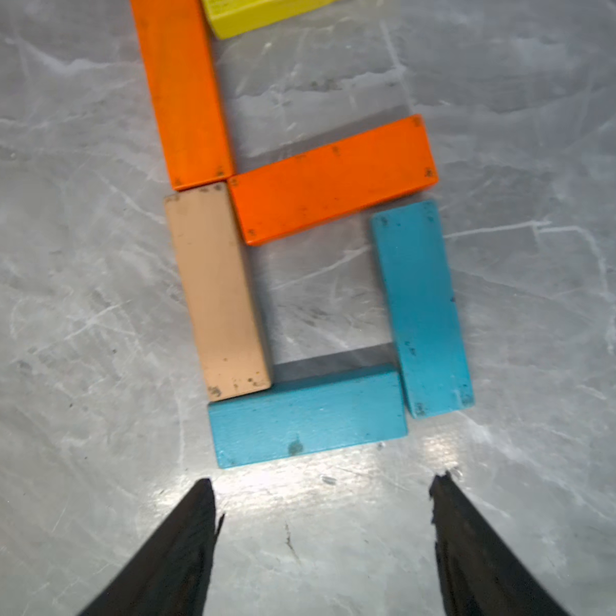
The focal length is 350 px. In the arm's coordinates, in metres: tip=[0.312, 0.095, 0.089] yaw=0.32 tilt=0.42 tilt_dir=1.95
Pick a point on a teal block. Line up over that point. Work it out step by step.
Teal block: at (320, 414)
Spot straight below the gripper: (330, 412)
Offset right in the picture ≈ -0.005 m
Offset up in the picture ≈ 0.000 m
Picture right, in the arm's axes = (cos(yaw), sin(yaw)) = (cos(0.32), sin(0.32)) = (0.949, 0.315)
Picture up, in the arm's axes = (-sin(yaw), cos(yaw)) = (-0.315, 0.949)
Move = offset right × picture right + offset up × picture up = -0.005 × (0.949, 0.315) + 0.000 × (-0.315, 0.949) = (-0.005, -0.002) m
Goal = tip + move = (0.312, 0.095) + (-0.005, -0.002) = (0.307, 0.093) m
Distance to move = √((-0.005)² + (-0.002)²) = 0.005 m
Lined up already (within 0.02 m)? 0.005 < 0.02, so yes
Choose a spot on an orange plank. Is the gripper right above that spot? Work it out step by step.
Orange plank: at (378, 165)
Spot straight below the gripper: (330, 412)
Offset right in the picture ≈ 0.020 m
Offset up in the picture ≈ 0.104 m
Picture right, in the arm's axes = (cos(yaw), sin(yaw)) = (cos(0.32), sin(0.32)) = (0.949, 0.315)
Picture up, in the arm's axes = (-sin(yaw), cos(yaw)) = (-0.315, 0.949)
Move = offset right × picture right + offset up × picture up = 0.020 × (0.949, 0.315) + 0.104 × (-0.315, 0.949) = (-0.014, 0.105) m
Goal = tip + move = (0.312, 0.095) + (-0.014, 0.105) = (0.298, 0.200) m
Distance to move = √((-0.014)² + 0.105²) = 0.106 m
Lined up (within 0.02 m)? 0.106 ≥ 0.02, so no
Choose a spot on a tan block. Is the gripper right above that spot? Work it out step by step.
Tan block: at (213, 266)
Spot straight below the gripper: (330, 412)
Offset right in the picture ≈ -0.054 m
Offset up in the picture ≈ 0.062 m
Picture right, in the arm's axes = (cos(yaw), sin(yaw)) = (cos(0.32), sin(0.32)) = (0.949, 0.315)
Picture up, in the arm's axes = (-sin(yaw), cos(yaw)) = (-0.315, 0.949)
Move = offset right × picture right + offset up × picture up = -0.054 × (0.949, 0.315) + 0.062 × (-0.315, 0.949) = (-0.071, 0.042) m
Goal = tip + move = (0.312, 0.095) + (-0.071, 0.042) = (0.241, 0.137) m
Distance to move = √((-0.071)² + 0.042²) = 0.082 m
Lined up (within 0.02 m)? 0.082 ≥ 0.02, so no
